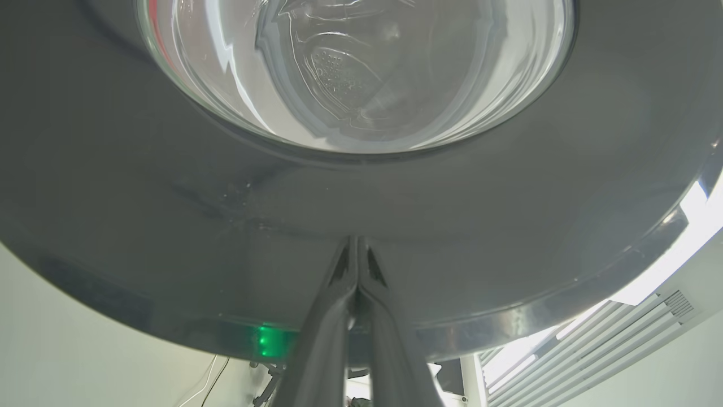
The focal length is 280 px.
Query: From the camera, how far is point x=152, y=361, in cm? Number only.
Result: 80.2
